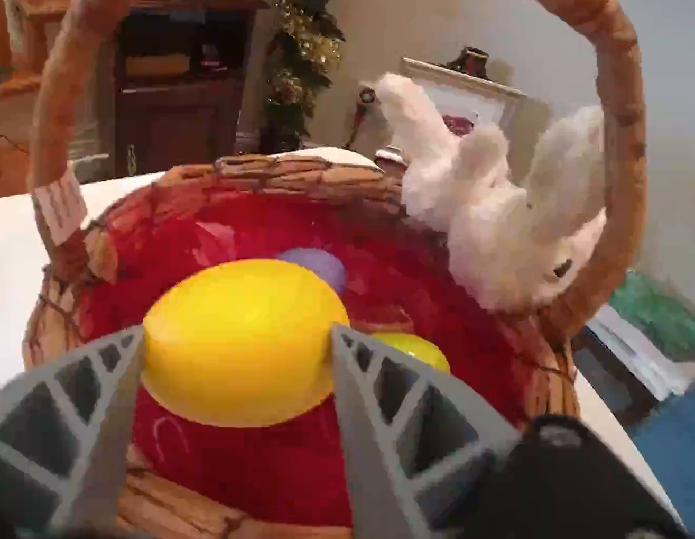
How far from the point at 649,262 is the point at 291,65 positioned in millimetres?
1028

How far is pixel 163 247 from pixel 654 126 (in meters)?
1.330

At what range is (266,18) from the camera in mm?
1191

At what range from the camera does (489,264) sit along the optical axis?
240 millimetres

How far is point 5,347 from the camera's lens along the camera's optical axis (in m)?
0.290

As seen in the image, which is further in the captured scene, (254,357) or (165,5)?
(165,5)

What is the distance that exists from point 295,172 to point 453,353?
0.125 meters

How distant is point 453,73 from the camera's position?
1.254 m

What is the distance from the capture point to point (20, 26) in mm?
1075

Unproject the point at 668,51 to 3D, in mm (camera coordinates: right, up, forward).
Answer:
(742, 472, 1135)

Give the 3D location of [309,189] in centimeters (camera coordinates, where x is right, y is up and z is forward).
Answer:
(-1.9, 4.5, 29.4)

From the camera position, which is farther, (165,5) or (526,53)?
(526,53)

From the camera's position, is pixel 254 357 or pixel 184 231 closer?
pixel 254 357

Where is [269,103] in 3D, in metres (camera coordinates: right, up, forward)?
(-0.190, 0.432, 1.306)

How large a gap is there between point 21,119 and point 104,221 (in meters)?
1.245

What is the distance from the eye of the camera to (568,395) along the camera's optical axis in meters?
0.233

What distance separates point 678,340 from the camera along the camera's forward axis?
115.4cm

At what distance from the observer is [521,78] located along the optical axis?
135.9cm

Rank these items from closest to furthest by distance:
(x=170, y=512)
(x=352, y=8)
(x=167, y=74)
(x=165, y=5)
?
(x=170, y=512) < (x=165, y=5) < (x=167, y=74) < (x=352, y=8)

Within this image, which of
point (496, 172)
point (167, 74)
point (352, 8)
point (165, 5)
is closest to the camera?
point (496, 172)

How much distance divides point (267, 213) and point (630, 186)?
0.591ft

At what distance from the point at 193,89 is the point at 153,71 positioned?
9.7 cm

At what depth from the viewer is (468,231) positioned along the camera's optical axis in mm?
245
